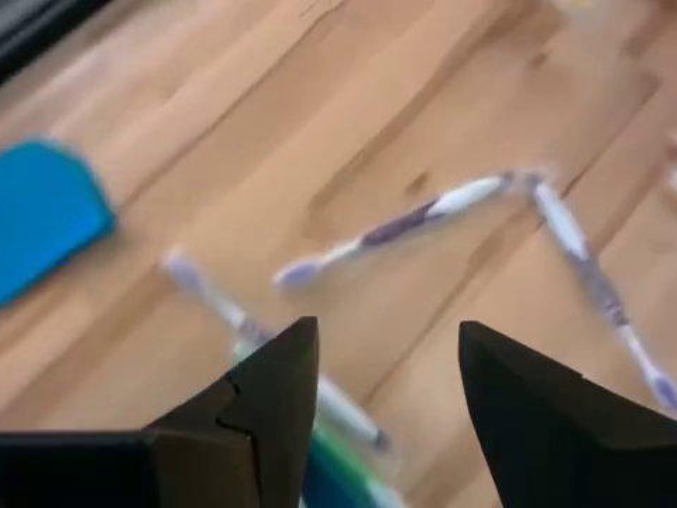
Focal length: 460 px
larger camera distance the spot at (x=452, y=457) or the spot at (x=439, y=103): spot at (x=439, y=103)
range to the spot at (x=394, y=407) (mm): 287
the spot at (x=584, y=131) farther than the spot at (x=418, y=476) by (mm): 59
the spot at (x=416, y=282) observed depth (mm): 307
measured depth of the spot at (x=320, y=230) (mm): 316
